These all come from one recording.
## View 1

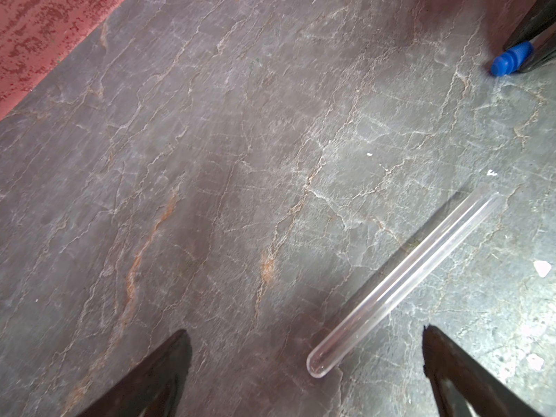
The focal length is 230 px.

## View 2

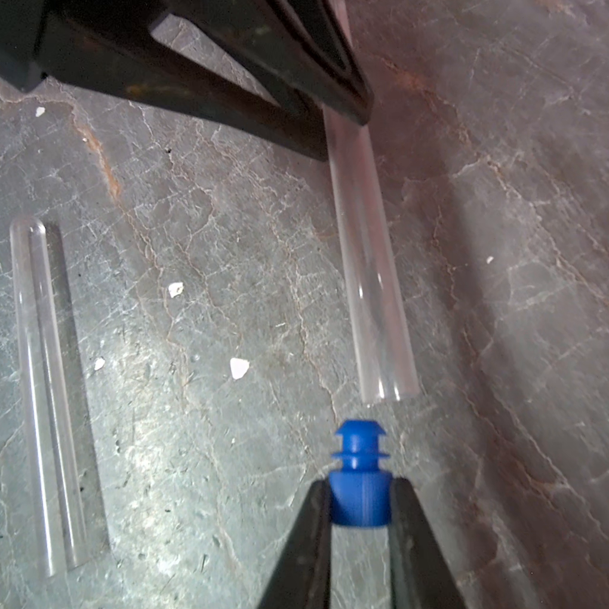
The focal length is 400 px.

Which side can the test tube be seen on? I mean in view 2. Left
